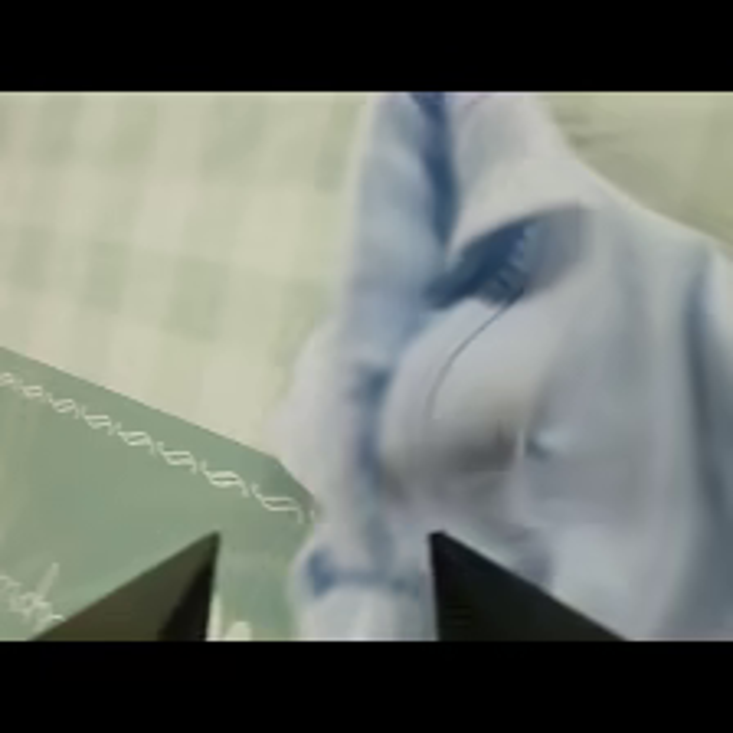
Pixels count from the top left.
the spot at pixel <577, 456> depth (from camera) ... 0.239 metres.
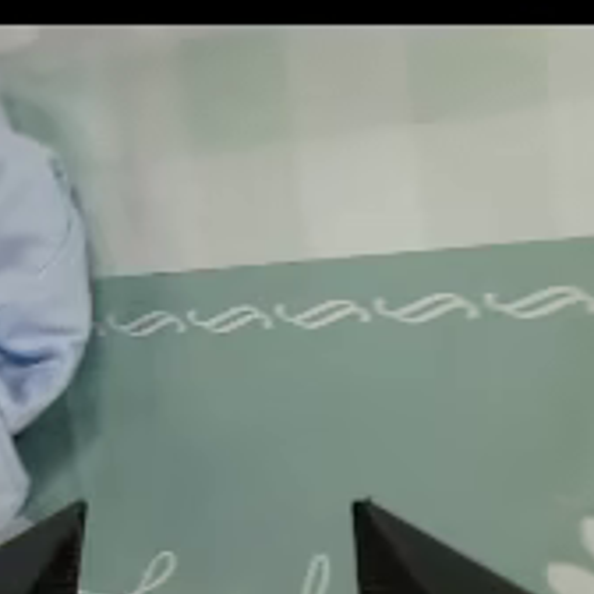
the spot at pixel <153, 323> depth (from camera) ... 0.312 metres.
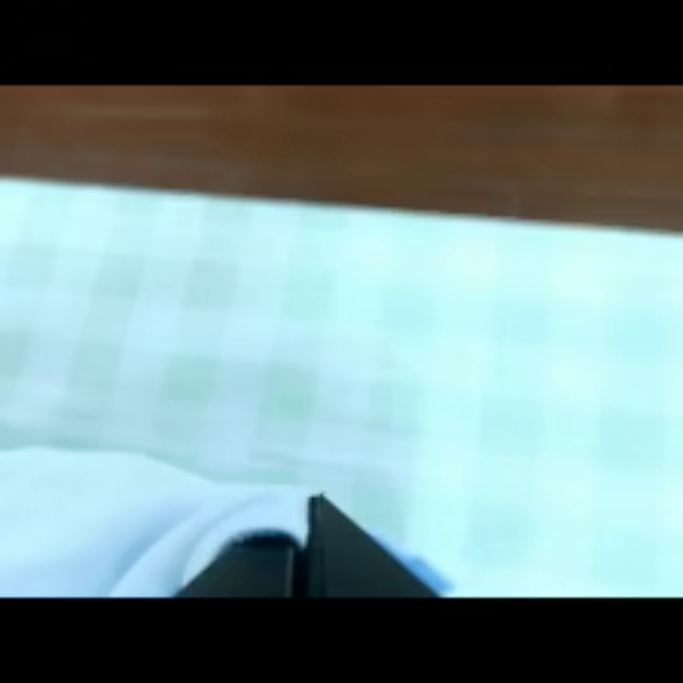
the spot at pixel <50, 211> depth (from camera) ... 0.613 metres.
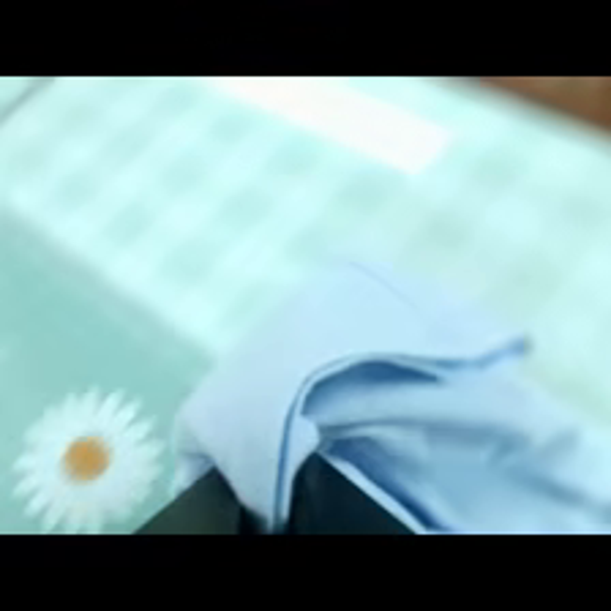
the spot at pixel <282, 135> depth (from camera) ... 0.599 metres.
